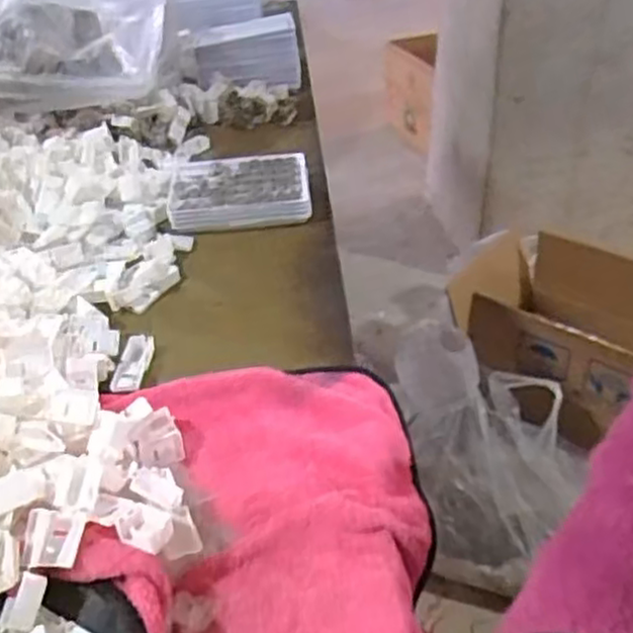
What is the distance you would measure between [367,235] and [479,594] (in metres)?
1.14

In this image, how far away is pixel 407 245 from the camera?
2.05m

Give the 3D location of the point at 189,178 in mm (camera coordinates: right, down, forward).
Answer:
(-123, -134, 702)

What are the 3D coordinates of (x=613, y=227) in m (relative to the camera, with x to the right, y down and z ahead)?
(0.717, -0.219, 1.823)

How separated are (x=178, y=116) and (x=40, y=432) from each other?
20.29 inches

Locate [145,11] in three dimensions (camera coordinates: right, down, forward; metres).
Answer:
(-0.166, -0.295, 0.690)

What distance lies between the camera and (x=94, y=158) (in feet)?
2.32

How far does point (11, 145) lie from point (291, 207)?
300 mm

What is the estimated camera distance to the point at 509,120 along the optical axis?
153.6 centimetres

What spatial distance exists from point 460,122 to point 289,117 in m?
1.22

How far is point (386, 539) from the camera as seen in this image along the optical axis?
1.351ft

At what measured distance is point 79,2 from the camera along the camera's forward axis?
0.69 m

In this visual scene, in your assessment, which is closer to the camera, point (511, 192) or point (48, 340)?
point (48, 340)

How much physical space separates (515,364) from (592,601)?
971 mm

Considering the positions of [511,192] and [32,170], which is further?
[511,192]

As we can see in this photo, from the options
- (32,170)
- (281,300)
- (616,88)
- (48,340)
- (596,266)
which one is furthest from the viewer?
(616,88)

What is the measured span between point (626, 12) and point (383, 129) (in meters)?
1.03

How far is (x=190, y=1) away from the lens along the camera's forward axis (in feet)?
3.18

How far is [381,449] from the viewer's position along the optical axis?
0.45 metres

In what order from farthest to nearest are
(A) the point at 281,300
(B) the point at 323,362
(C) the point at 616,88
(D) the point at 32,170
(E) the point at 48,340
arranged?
(C) the point at 616,88 → (D) the point at 32,170 → (A) the point at 281,300 → (B) the point at 323,362 → (E) the point at 48,340

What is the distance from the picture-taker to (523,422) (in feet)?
3.79

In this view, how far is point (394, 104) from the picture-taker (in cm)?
236.7
